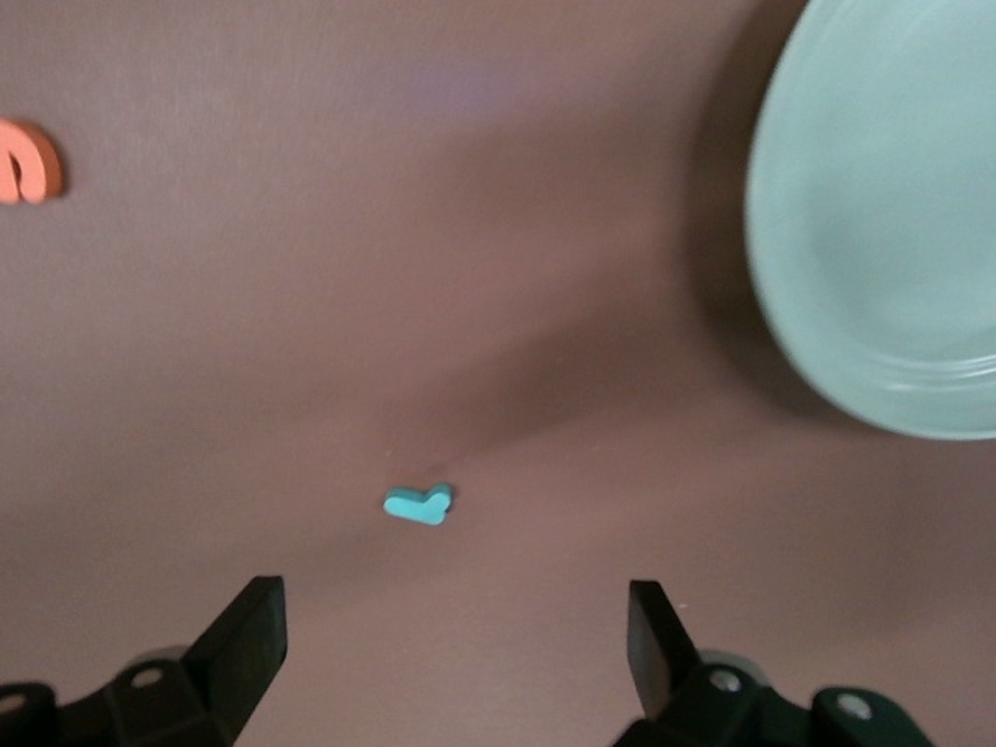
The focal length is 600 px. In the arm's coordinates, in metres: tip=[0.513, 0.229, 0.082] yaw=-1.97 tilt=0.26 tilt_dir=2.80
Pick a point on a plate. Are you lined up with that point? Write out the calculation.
Plate: at (873, 170)
Spot straight below the gripper: (469, 442)
Error right in the image ~ 0.143 m
Error up in the image ~ 0.105 m
Image right, in the arm's axes = (cos(yaw), sin(yaw)) = (cos(-1.97), sin(-1.97)) = (-0.389, -0.921)
Image up, in the arm's axes = (-sin(yaw), cos(yaw)) = (0.921, -0.389)
Move = error right * image right + error up * image up = 0.143 * (-0.389, -0.921) + 0.105 * (0.921, -0.389) = (0.041, -0.173) m
New position = tip + move = (0.513, 0.229) + (0.041, -0.173) = (0.554, 0.056) m
Length of the move = sqrt(0.041**2 + (-0.173)**2) = 0.178 m
Lined up (within 0.02 m)? 0.178 >= 0.02, so no
